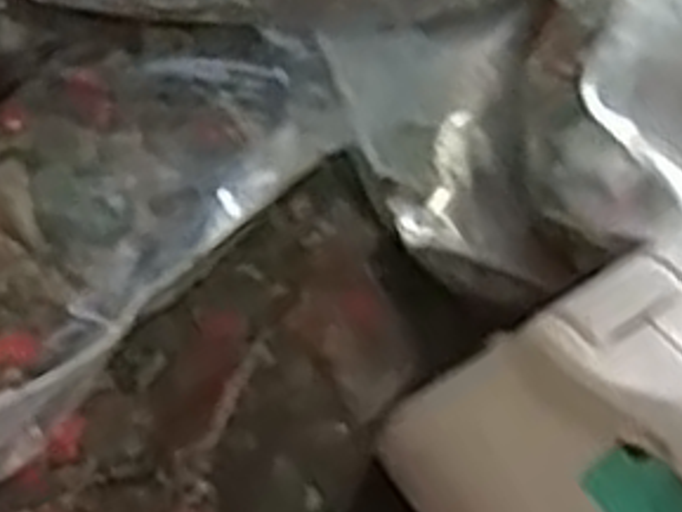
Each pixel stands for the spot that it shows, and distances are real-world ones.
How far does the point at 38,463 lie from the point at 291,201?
0.105 metres

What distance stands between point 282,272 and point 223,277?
0.017 metres

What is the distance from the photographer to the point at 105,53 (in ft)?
1.459

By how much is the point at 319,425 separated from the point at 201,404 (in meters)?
0.032

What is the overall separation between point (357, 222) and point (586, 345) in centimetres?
11.0

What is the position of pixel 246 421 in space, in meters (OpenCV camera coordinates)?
(-0.026, 0.044, 0.415)

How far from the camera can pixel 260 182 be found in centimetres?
41.3

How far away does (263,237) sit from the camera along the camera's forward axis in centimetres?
42.7

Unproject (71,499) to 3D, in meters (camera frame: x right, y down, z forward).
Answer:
(-0.069, 0.063, 0.392)

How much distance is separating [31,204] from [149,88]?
0.160 feet

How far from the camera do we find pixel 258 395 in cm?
41.6

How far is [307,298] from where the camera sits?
1.375 feet

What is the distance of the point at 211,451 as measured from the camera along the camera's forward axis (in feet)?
1.306

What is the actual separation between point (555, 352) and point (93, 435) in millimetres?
124

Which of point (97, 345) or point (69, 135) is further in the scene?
point (69, 135)

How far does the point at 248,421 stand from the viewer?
0.415 metres

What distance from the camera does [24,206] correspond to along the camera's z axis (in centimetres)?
41.3

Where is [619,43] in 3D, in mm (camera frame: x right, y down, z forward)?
(69, -53, 391)

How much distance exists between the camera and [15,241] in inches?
15.96
